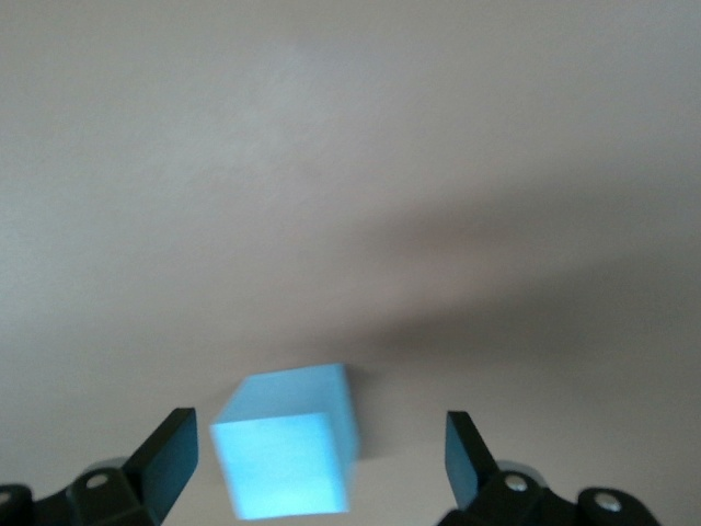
is there a blue block here
Return a boolean.
True

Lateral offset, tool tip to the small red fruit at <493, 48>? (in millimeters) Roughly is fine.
The camera can't see the small red fruit from here.

